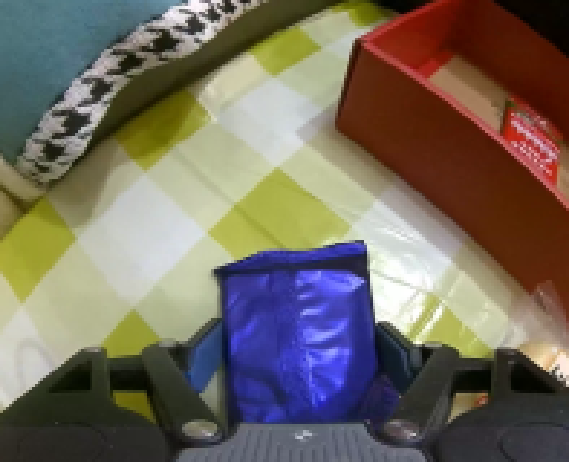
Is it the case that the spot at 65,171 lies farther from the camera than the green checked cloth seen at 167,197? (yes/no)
No

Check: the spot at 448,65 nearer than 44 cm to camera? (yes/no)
Yes

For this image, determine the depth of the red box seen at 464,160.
I'd estimate 15.3 cm.

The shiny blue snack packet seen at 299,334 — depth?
That's 13.8 cm.

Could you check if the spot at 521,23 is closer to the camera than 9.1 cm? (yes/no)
No

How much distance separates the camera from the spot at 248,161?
Roughly 19.6 cm.

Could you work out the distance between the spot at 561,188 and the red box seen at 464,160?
Close to 13.9 cm.

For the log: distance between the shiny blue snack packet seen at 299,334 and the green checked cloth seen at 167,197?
That's roughly 10.7 cm.

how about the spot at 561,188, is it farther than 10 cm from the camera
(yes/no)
Yes

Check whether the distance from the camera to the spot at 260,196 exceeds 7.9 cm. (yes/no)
Yes

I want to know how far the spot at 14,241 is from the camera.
Looks like 16.6 cm.

